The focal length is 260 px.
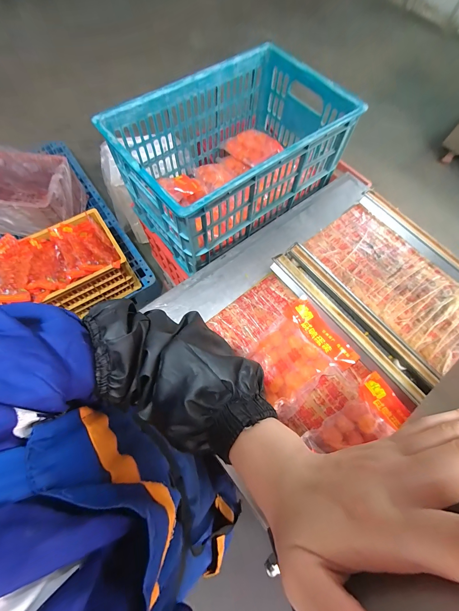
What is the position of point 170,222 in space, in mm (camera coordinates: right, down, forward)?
(-119, -166, 515)

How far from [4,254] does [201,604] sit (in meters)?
1.350

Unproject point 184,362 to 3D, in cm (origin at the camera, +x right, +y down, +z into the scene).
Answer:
(-3.8, 4.7, 21.5)

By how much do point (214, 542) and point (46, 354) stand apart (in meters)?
0.457

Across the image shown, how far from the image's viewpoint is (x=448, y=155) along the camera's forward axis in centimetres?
176.0

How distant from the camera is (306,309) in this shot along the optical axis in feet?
1.582

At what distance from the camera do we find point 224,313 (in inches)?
19.89

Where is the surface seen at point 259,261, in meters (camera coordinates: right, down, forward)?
(0.065, -0.098, 0.569)

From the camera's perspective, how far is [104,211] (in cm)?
145.4

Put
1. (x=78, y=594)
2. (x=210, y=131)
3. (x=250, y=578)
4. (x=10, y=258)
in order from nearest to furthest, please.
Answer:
(x=78, y=594), (x=210, y=131), (x=250, y=578), (x=10, y=258)

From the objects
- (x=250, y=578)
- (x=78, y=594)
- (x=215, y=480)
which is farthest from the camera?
(x=250, y=578)

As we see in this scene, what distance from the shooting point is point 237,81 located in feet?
2.044

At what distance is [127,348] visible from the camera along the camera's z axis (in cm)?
22.5

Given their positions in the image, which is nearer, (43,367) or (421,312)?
(43,367)

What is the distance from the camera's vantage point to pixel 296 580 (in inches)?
4.23

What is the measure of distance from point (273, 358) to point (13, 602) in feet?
1.221

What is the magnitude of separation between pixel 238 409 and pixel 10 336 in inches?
6.90

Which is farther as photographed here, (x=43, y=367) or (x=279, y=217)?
(x=279, y=217)

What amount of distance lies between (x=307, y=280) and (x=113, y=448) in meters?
0.429

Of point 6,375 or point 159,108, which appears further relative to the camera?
point 159,108

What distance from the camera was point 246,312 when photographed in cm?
50.7

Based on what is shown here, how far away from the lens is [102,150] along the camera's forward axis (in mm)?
1165

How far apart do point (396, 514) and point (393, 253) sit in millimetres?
583
